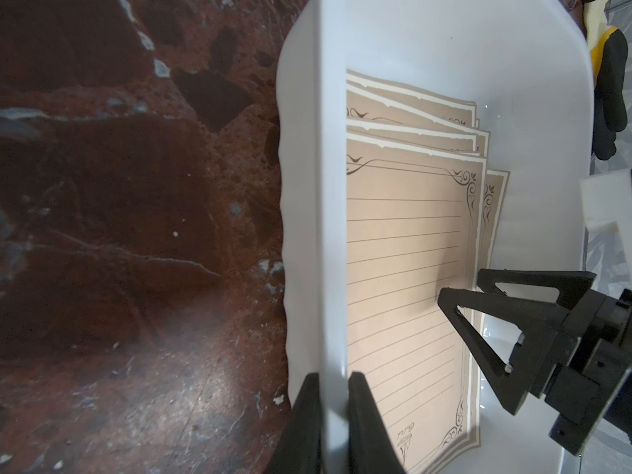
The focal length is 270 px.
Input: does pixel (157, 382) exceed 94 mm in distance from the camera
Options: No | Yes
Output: Yes
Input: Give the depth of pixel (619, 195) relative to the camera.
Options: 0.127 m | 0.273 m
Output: 0.127 m
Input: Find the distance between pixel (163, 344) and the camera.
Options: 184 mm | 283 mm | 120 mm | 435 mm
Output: 120 mm
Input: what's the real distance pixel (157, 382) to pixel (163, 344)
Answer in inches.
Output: 0.6 in.
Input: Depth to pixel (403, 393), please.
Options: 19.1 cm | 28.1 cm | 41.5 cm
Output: 19.1 cm
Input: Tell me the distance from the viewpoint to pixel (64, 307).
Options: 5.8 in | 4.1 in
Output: 4.1 in
